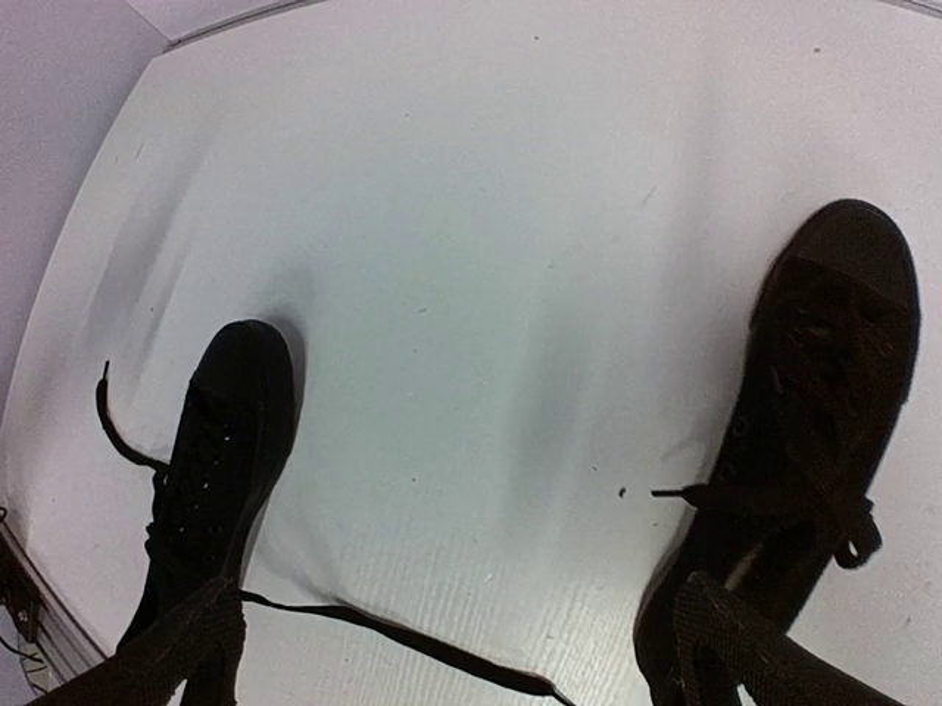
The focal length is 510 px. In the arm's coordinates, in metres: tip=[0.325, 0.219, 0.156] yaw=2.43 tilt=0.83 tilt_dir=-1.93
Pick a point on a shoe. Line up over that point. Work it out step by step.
Shoe: at (783, 506)
Where the gripper would land: (575, 545)
Gap right in the image ≈ 0.089 m
Gap up in the image ≈ 0.013 m
Image right, in the arm's axes = (cos(yaw), sin(yaw)) = (cos(2.43), sin(2.43)) = (-0.757, 0.653)
Image up, in the arm's axes = (-sin(yaw), cos(yaw)) = (-0.653, -0.757)
Move = gap right × image right + gap up × image up = 0.089 × (-0.757, 0.653) + 0.013 × (-0.653, -0.757) = (-0.076, 0.048) m
Target = tip + move = (0.325, 0.219) + (-0.076, 0.048) = (0.249, 0.267) m
Length of the move = √((-0.076)² + 0.048²) = 0.090 m
Already lined up (within 0.02 m)? 0.090 ≥ 0.02, so no
